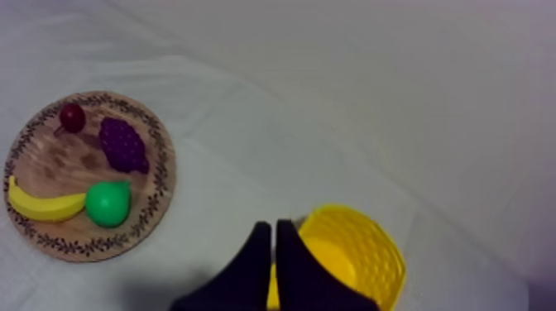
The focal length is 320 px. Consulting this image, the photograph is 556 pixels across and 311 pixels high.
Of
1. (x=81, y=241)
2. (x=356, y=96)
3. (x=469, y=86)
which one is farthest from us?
(x=356, y=96)

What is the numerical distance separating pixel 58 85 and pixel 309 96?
0.508 meters

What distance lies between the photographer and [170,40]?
0.624 metres

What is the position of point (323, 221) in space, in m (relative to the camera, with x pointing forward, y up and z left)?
(0.472, -0.096, -0.055)

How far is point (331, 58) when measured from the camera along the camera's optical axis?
57.1 cm

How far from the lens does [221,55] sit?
637 millimetres

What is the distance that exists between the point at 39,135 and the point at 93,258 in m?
0.235

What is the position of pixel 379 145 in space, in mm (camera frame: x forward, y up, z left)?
(622, 23, -183)

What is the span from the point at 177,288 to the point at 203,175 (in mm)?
185

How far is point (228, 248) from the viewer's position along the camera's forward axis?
1.514 ft

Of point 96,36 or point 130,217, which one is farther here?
point 96,36

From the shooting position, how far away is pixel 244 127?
22.61 inches

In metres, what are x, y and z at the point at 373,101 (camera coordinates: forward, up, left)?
(0.581, 0.104, -0.161)

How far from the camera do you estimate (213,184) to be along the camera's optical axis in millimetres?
506

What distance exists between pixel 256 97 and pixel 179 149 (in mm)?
188

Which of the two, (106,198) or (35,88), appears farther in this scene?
(35,88)

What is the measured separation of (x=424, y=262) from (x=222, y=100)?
19.24 inches

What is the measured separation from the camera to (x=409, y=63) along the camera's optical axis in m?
0.503

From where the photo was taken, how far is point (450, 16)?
420mm

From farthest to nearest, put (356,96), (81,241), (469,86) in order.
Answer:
1. (356,96)
2. (469,86)
3. (81,241)

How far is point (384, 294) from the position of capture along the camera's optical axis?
18.20 inches

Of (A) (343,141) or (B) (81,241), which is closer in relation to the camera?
(B) (81,241)

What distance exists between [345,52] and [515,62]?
0.301 meters
